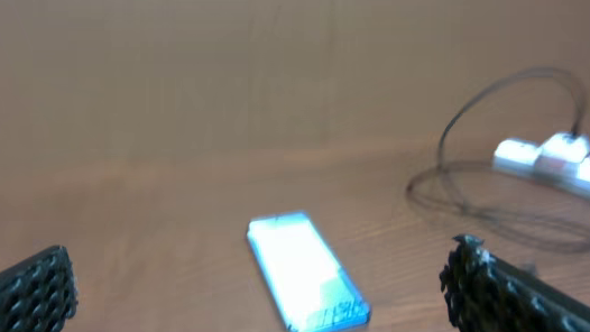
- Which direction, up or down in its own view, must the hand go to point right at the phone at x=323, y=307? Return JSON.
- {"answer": "down"}
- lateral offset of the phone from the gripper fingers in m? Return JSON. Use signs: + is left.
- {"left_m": -0.07}
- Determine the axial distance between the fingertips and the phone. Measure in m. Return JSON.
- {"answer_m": 0.15}
